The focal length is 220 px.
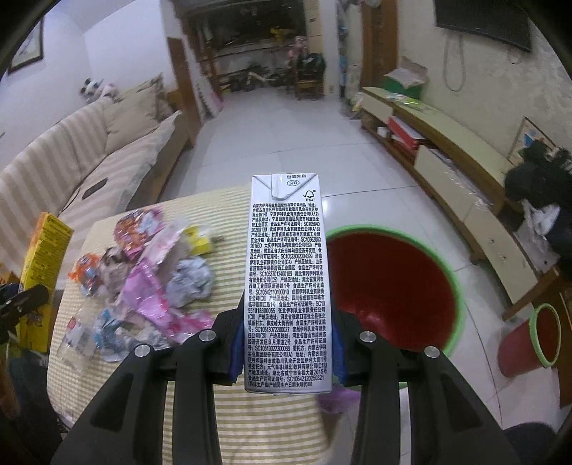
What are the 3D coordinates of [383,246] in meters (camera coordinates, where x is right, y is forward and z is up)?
(0.163, 0.345, -0.009)

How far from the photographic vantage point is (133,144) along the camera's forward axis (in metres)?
1.081

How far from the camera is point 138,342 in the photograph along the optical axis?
210 millimetres

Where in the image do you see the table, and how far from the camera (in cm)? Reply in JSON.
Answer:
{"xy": [228, 214], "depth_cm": 41.8}

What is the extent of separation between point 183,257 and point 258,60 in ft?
15.485

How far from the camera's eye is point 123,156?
3.200 ft

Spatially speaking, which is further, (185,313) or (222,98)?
(222,98)

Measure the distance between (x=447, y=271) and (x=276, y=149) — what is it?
1523 millimetres

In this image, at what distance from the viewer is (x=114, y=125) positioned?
3.533 feet

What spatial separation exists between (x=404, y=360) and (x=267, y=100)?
11.217 ft

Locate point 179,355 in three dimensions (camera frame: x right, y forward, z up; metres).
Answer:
(-0.037, 0.062, -0.040)

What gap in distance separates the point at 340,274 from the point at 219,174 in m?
1.262

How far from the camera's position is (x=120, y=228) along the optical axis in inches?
12.61

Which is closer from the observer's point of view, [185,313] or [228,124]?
[185,313]

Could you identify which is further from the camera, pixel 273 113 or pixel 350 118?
pixel 273 113

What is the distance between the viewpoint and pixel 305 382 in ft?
0.258

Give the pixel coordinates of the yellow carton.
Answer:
(42,272)

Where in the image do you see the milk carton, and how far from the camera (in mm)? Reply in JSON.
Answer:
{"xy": [286, 279], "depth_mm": 98}

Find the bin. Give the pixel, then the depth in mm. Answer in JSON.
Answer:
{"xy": [393, 292], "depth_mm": 388}

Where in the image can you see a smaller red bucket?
[529,339]

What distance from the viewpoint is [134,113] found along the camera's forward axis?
3.634ft

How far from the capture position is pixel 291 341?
0.086 m
